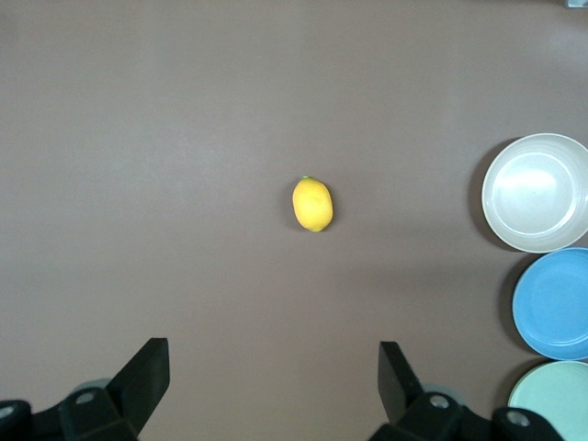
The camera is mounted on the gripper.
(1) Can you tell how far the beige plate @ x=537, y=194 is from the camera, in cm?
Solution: 59.5 cm
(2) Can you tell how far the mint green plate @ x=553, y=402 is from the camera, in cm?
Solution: 62.9 cm
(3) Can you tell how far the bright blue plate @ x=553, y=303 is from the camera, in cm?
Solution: 61.4 cm
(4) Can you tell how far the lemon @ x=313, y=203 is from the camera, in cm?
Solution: 56.0 cm
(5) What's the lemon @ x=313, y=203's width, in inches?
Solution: 2.4 in
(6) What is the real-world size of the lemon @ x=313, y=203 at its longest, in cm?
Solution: 9.1 cm
